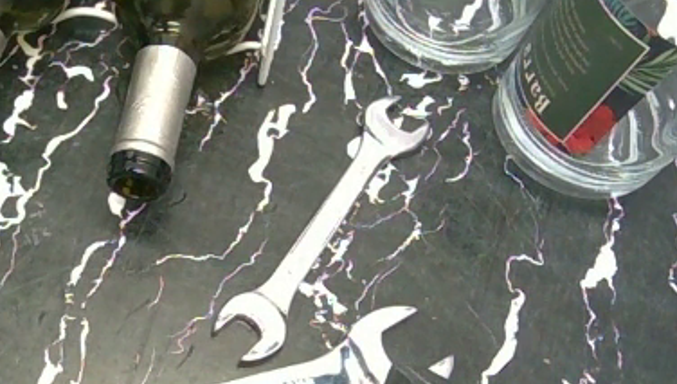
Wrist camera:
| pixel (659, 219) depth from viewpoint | 17.5 in |
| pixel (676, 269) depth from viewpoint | 17.0 in |
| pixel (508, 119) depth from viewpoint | 17.0 in |
